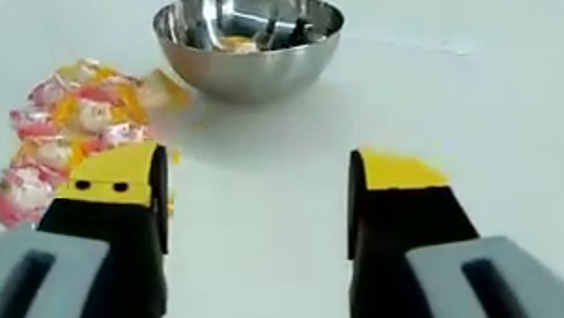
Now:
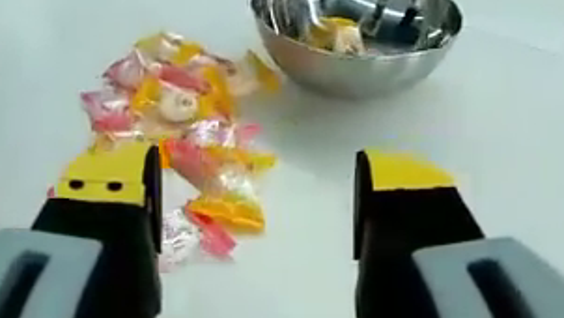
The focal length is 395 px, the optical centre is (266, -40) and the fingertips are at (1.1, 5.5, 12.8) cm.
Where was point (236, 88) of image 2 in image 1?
[146, 100]
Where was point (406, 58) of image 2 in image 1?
[291, 53]
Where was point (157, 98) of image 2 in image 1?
[76, 111]
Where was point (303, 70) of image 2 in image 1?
[200, 74]
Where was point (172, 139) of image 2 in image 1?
[89, 142]
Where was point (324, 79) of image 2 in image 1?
[223, 83]
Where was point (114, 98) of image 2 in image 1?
[37, 111]
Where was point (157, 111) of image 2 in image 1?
[77, 122]
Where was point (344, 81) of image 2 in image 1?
[242, 83]
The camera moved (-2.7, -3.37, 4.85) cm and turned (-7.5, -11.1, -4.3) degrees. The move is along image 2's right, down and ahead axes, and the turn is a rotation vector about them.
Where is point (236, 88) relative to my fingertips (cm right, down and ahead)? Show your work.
Match in image 1: (146, 100)
Lens distortion: too large to triangulate
Depth ≈ 34.5 cm
Right of the camera ≈ -2.8 cm
Down from the camera ≈ 11.7 cm
Offset = (right, down, depth) - fingertips = (-2.8, 11.7, 34.5) - (1.1, 5.5, 12.8) = (-3.9, 6.2, 21.7) cm
Would the fingertips close on that exact spot? no
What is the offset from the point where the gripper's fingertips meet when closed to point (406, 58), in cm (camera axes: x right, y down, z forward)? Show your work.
Match in image 1: (291, 53)
Lens distortion: too large to triangulate
Depth ≈ 27.3 cm
Right of the camera ≈ 10.3 cm
Down from the camera ≈ 7.3 cm
Offset = (right, down, depth) - fingertips = (10.3, 7.3, 27.3) - (1.1, 5.5, 12.8) = (9.2, 1.8, 14.5) cm
Would the fingertips close on that exact spot? no
